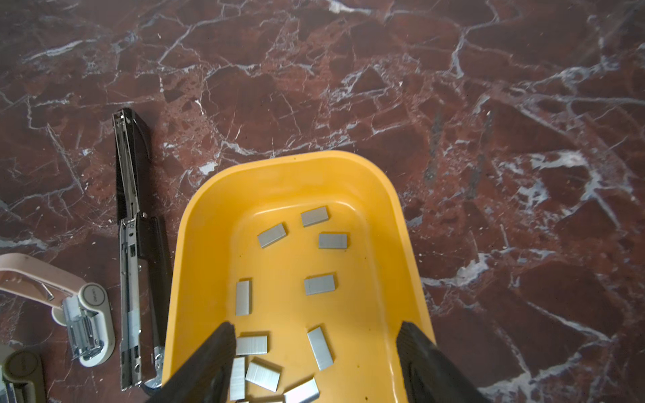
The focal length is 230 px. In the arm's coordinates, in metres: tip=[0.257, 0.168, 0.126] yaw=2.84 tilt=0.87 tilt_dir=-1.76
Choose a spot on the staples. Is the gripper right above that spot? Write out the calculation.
Staples: at (319, 284)
Where the gripper would land: (329, 318)
Error right in the picture ≈ -0.008 m
Error up in the picture ≈ 0.026 m
Picture right, in the arm's axes = (cos(yaw), sin(yaw)) = (cos(2.84), sin(2.84)) = (-0.955, 0.297)
Picture up, in the arm's axes = (-sin(yaw), cos(yaw)) = (-0.297, -0.955)
Move = error right × picture right + error up × picture up = -0.008 × (-0.955, 0.297) + 0.026 × (-0.297, -0.955) = (0.000, -0.027) m
New position = tip + move = (0.257, 0.168) + (0.000, -0.027) = (0.257, 0.141) m
Length of the move = √(0.000² + (-0.027)²) = 0.027 m
Lined up (within 0.02 m)? 0.027 ≥ 0.02, so no
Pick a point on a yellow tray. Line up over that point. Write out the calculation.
Yellow tray: at (286, 164)
Where the gripper would land: (329, 318)
Error right in the picture ≈ -0.029 m
Error up in the picture ≈ 0.109 m
Picture right, in the arm's axes = (cos(yaw), sin(yaw)) = (cos(2.84), sin(2.84)) = (-0.955, 0.297)
Picture up, in the arm's axes = (-sin(yaw), cos(yaw)) = (-0.297, -0.955)
Move = error right × picture right + error up × picture up = -0.029 × (-0.955, 0.297) + 0.109 × (-0.297, -0.955) = (-0.005, -0.113) m
New position = tip + move = (0.257, 0.168) + (-0.005, -0.113) = (0.252, 0.055) m
Length of the move = √((-0.005)² + (-0.113)²) = 0.113 m
Lined up already (within 0.02 m)? 0.113 ≥ 0.02, so no
